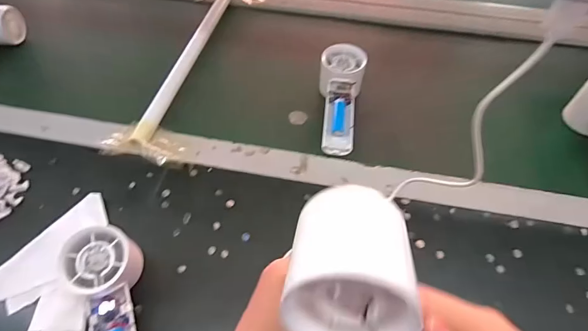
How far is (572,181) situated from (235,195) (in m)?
0.388

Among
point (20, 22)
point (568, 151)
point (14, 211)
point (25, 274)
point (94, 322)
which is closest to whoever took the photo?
point (94, 322)

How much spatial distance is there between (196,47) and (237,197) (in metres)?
0.253

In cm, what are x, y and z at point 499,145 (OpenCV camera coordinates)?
(27.3, -2.8, 48.8)

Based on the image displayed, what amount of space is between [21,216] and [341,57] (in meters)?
0.417

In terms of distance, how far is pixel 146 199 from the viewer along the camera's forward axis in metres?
0.404

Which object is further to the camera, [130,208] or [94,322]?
[130,208]

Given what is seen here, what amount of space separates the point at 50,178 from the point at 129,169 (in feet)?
0.287

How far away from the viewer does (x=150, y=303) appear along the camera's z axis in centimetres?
34.7

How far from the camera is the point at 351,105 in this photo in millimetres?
455

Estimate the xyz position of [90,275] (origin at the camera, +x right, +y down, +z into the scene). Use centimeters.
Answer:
(-17.2, 9.3, 31.1)

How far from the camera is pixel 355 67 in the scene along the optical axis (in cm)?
47.2

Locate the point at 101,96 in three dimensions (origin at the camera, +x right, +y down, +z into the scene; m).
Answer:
(-0.319, -0.114, 0.596)

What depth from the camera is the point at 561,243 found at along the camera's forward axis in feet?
1.226

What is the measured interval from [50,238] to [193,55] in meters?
0.290

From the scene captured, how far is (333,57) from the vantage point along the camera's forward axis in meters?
0.484

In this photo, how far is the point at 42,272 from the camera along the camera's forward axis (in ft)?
1.183

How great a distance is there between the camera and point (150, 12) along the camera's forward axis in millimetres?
649

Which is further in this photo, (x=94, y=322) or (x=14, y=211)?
(x=14, y=211)

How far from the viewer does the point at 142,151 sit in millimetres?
427

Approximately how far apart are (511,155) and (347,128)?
8.83 inches

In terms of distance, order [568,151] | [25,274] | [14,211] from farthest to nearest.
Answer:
[568,151]
[14,211]
[25,274]

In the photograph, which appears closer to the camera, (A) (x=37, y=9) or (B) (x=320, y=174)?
(B) (x=320, y=174)
